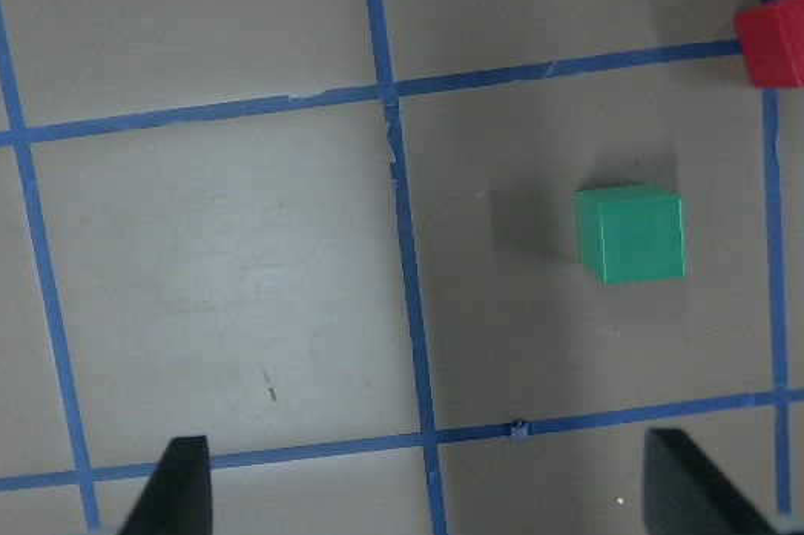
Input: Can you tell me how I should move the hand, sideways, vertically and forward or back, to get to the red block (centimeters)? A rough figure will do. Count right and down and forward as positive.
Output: +23, -12, +25
